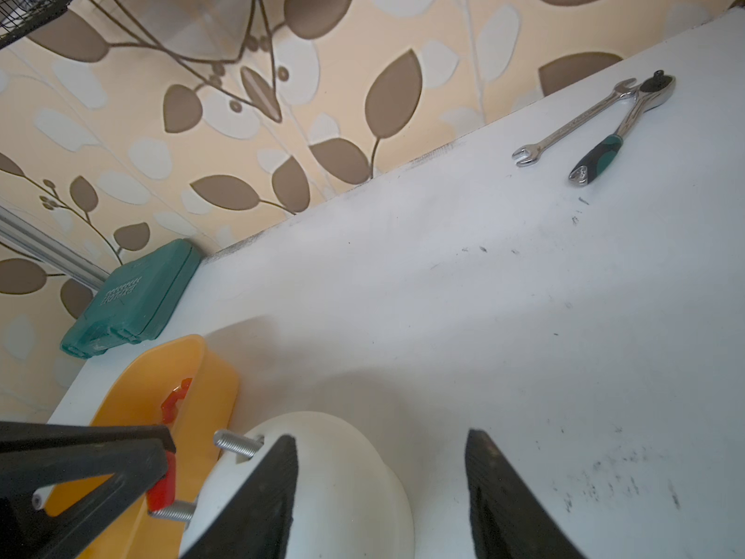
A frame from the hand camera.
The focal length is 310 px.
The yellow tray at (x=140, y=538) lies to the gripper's left.
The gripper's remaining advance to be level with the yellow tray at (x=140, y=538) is 6.5 cm.
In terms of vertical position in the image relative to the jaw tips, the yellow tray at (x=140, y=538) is further down.
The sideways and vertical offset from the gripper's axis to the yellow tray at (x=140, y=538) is 18.1 cm left and 18.5 cm down.
